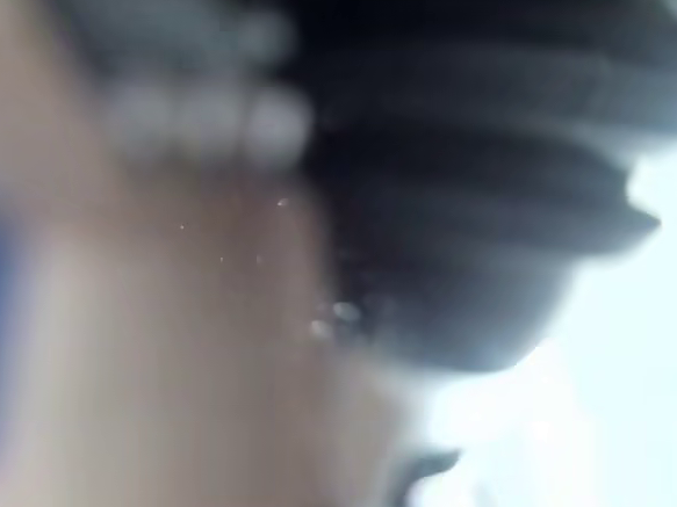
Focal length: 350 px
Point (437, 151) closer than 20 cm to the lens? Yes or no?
yes
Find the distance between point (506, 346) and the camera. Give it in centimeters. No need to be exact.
11 cm
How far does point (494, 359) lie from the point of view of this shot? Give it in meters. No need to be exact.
0.12 m
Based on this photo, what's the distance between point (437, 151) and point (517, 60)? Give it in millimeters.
34 mm
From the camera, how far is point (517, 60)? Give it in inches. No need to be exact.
4 in
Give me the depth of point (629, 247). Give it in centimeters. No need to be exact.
8 cm
